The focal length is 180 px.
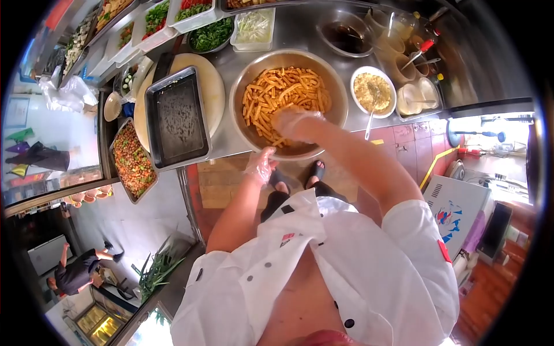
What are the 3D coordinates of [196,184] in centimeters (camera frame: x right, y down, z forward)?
(-72.3, 19.0, 160.3)

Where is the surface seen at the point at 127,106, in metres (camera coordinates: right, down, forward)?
(-0.737, -0.301, 0.647)

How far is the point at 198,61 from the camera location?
59.6cm

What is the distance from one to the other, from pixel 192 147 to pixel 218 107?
0.609 feet

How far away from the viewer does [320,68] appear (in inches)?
23.15

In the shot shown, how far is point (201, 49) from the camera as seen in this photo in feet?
1.963

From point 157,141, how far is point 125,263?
270.6 cm

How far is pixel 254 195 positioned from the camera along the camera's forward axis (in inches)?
20.36

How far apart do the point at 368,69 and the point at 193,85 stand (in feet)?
2.380

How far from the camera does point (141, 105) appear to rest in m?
0.638

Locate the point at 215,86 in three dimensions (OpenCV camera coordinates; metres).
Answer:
(-0.213, -0.306, 0.614)

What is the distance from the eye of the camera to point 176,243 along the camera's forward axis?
57.72 inches

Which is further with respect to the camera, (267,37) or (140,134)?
(140,134)

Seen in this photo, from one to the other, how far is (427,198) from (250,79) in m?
2.099

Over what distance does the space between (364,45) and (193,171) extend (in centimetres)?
165.5

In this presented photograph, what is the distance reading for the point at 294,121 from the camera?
40.3 cm

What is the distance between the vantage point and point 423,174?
1.530 metres

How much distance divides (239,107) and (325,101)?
1.044 feet

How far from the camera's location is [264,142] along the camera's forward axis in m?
0.671
